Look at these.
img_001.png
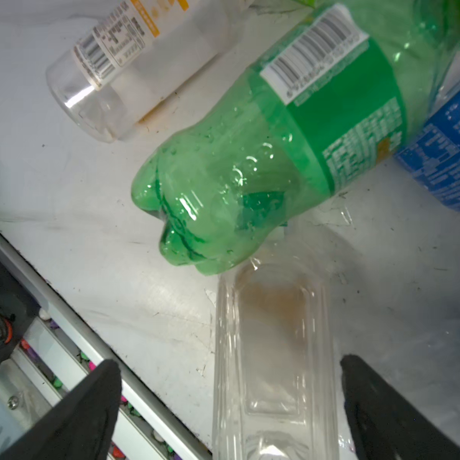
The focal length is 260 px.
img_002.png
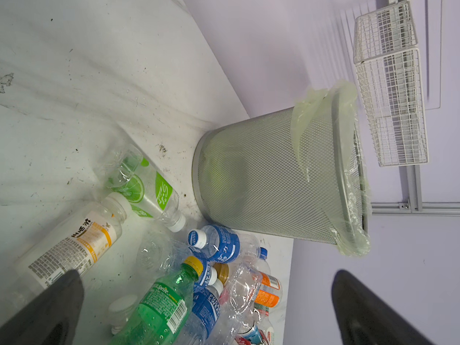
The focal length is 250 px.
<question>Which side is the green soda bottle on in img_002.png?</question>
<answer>Left.</answer>
